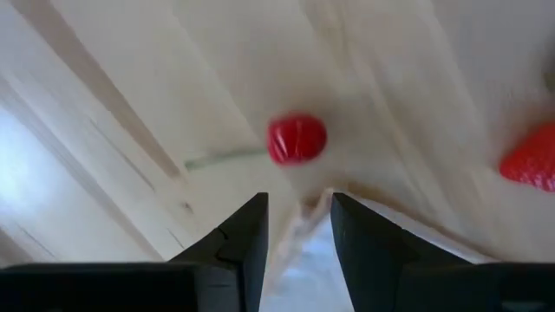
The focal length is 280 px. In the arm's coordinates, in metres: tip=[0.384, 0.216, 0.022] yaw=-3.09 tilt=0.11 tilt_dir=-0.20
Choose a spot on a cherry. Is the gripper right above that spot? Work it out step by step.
Cherry: at (296, 138)
Spot straight below the gripper: (307, 175)
Gap right in the picture ≈ -0.005 m
Gap up in the picture ≈ 0.022 m
Picture right, in the arm's axes = (cos(yaw), sin(yaw)) = (cos(-3.09), sin(-3.09)) = (-0.999, -0.052)
Picture up, in the arm's axes = (-sin(yaw), cos(yaw)) = (0.052, -0.999)
Move = gap right × picture right + gap up × picture up = -0.005 × (-0.999, -0.052) + 0.022 × (0.052, -0.999) = (0.006, -0.022) m
Goal = tip + move = (0.384, 0.216) + (0.006, -0.022) = (0.390, 0.194) m
Length of the move = √(0.006² + (-0.022)²) = 0.023 m
Lined up (within 0.02 m)? 0.023 ≥ 0.02, so no
